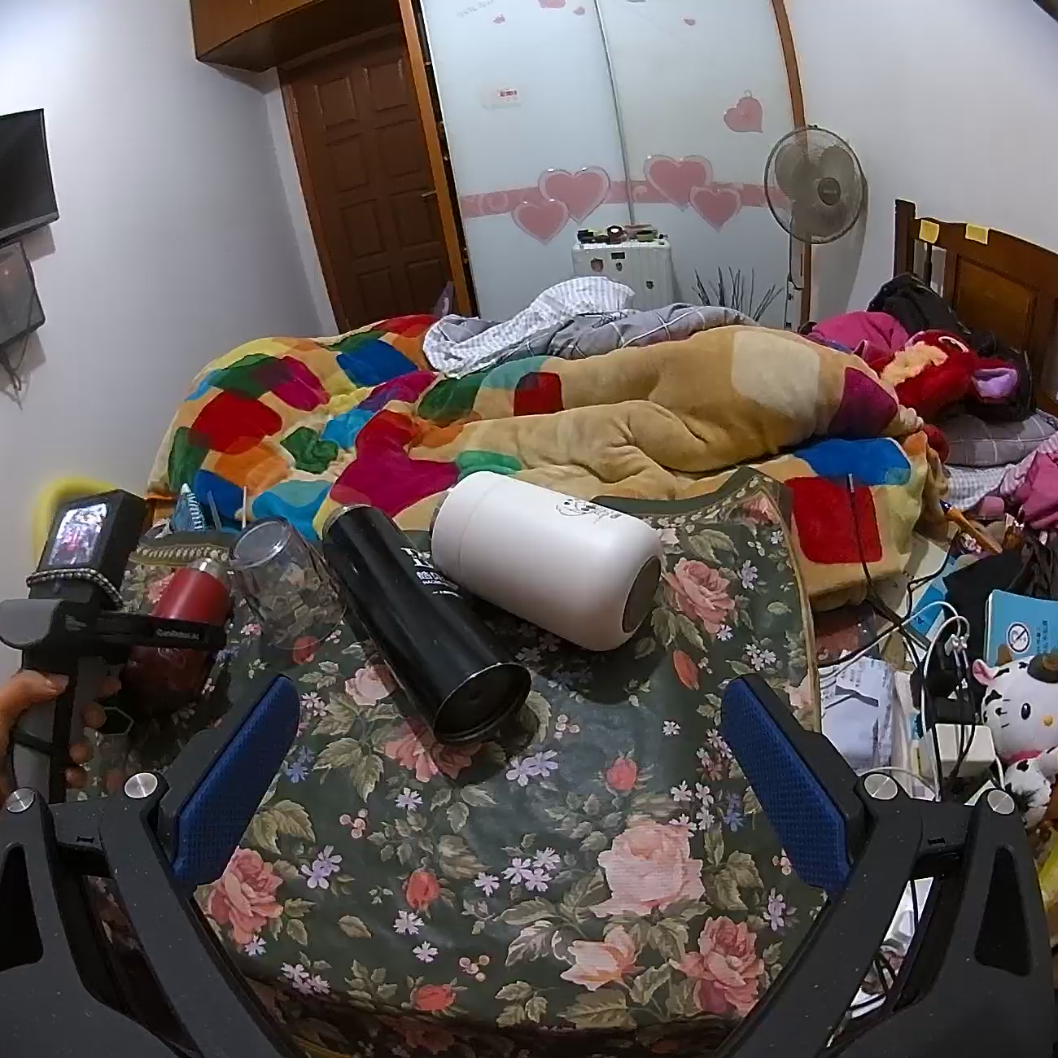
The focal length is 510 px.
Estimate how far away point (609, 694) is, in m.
0.290
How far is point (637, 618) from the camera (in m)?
0.297
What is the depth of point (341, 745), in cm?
29.2
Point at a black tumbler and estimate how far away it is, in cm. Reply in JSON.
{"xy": [455, 674], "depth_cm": 24.8}
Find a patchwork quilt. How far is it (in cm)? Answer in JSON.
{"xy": [287, 427], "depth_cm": 82.4}
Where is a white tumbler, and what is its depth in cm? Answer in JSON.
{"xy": [577, 567], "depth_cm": 27.2}
